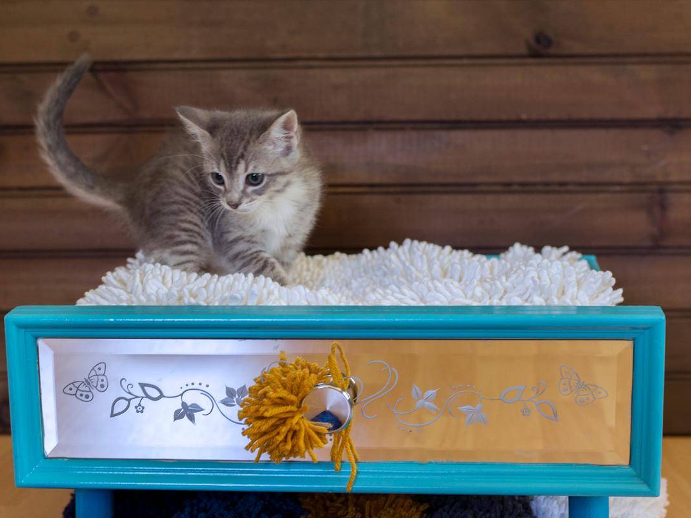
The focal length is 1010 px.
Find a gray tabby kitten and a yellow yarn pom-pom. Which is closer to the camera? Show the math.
Gray tabby kitten: pixel (203, 186), depth ≈ 72.9 cm
Yellow yarn pom-pom: pixel (289, 411), depth ≈ 55.0 cm
Comparison: 55.0 < 72.9
Closer to the camera: yellow yarn pom-pom
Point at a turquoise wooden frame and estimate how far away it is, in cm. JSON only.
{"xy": [341, 326], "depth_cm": 58.2}
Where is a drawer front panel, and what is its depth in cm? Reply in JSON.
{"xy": [387, 407], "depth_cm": 59.3}
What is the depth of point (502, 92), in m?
0.816
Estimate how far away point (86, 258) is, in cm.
86.3
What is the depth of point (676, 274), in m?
0.833
